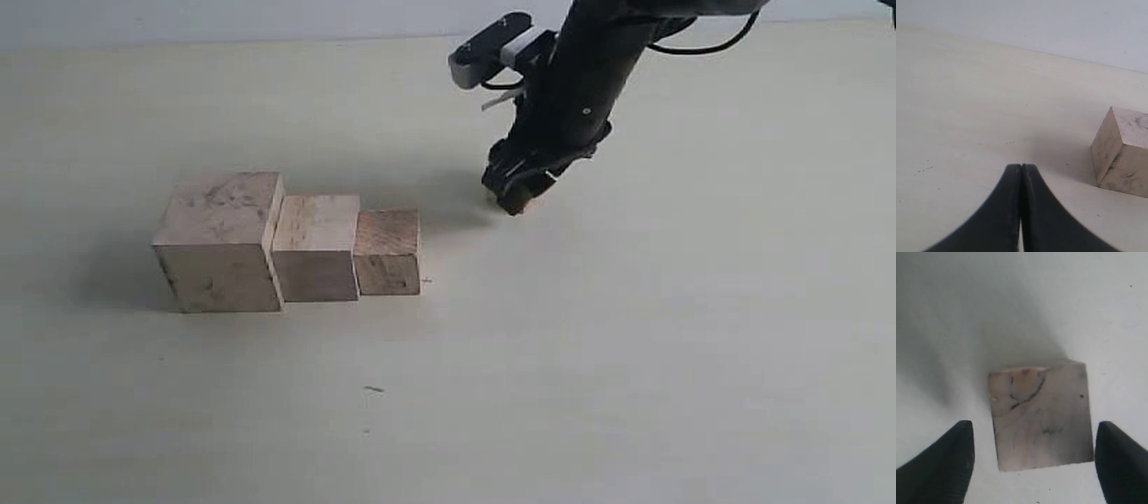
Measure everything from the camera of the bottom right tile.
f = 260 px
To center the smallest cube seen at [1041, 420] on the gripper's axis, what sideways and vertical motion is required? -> 0.3 cm right and 1.7 cm up, roughly.
